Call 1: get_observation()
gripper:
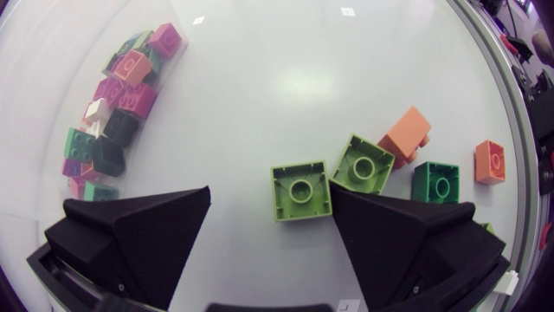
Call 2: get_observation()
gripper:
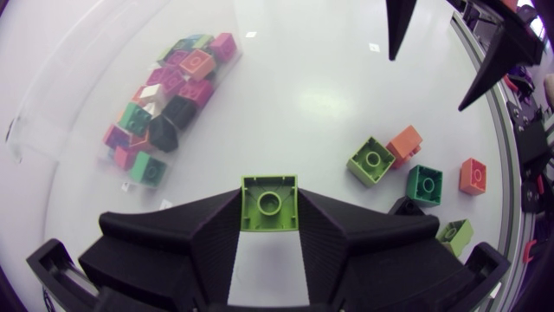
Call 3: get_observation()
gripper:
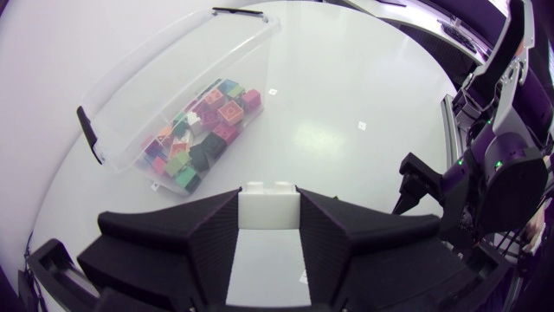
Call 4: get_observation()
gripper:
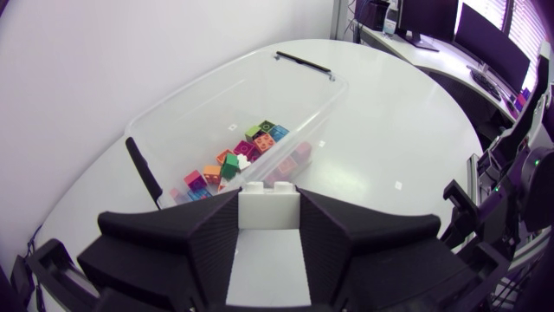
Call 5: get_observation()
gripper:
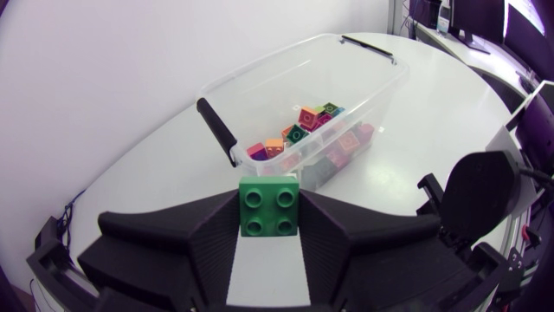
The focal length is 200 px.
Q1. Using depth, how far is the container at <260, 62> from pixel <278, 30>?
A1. roughly 17.1 inches

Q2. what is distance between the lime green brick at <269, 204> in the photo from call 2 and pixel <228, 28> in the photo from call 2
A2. roughly 8.4 inches

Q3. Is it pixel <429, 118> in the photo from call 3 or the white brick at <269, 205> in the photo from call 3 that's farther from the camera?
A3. pixel <429, 118> in the photo from call 3

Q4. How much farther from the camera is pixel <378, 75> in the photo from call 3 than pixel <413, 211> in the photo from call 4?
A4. 5.7 inches

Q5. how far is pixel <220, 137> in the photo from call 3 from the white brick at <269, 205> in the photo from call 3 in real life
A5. roughly 8.4 inches

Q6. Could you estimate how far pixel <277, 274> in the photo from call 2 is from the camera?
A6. roughly 5.6 inches

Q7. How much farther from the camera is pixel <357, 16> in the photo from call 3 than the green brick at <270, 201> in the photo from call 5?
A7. 22.8 inches

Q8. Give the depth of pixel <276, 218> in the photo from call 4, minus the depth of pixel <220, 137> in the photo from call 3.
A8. -7.7 inches

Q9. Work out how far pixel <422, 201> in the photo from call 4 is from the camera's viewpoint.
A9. roughly 11.8 inches

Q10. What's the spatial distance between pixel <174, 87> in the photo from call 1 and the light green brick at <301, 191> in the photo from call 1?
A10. roughly 6.3 inches

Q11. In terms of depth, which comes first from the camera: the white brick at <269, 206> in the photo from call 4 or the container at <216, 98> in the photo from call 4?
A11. the white brick

